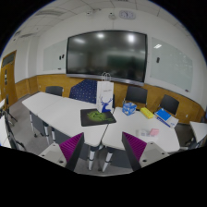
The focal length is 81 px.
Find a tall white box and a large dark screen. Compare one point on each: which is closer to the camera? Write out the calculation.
Tall white box: at (104, 95), depth ≈ 72.1 cm
Large dark screen: at (106, 55), depth ≈ 145.9 cm
Comparison: 72.1 < 145.9
Answer: tall white box
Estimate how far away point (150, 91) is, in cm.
160.3
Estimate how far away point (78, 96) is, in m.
1.369
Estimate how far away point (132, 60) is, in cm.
135.8
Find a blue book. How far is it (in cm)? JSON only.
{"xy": [166, 117], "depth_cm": 71.1}
